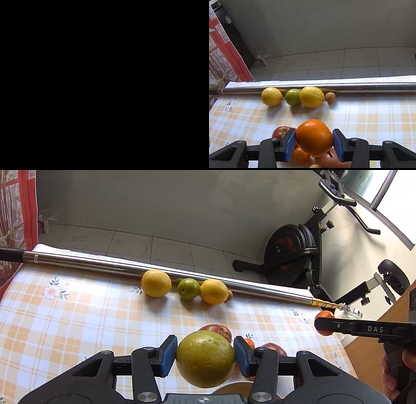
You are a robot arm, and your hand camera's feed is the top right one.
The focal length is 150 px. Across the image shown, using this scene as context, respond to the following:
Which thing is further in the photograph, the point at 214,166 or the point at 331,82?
the point at 331,82

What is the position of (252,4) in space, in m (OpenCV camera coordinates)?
(-0.589, -0.800, 1.316)

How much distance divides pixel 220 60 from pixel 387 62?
1.25 m

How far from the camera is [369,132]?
1.016ft

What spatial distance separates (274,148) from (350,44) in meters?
1.42

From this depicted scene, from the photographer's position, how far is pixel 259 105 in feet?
1.57

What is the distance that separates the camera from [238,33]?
152.0cm

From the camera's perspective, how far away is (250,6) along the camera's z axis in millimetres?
1339

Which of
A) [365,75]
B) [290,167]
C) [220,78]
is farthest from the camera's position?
[365,75]

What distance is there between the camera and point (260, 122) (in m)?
0.43

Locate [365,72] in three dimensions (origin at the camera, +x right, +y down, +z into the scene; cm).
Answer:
(41.4, -8.8, 115.7)

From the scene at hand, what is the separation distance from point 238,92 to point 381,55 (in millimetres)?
1165

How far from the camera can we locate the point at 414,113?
0.30 m

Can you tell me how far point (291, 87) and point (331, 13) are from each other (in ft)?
3.33

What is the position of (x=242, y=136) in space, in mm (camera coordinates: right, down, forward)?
(-207, 150, 407)

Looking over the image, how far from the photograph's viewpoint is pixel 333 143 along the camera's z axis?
0.13 m

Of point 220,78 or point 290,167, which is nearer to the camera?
point 290,167

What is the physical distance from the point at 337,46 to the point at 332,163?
134.1 centimetres

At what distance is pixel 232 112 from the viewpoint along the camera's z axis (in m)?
0.50

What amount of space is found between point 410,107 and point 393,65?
925mm

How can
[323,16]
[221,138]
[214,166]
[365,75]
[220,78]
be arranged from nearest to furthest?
[214,166], [221,138], [220,78], [365,75], [323,16]

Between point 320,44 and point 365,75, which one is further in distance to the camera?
point 320,44

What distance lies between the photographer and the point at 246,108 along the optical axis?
48.7 centimetres
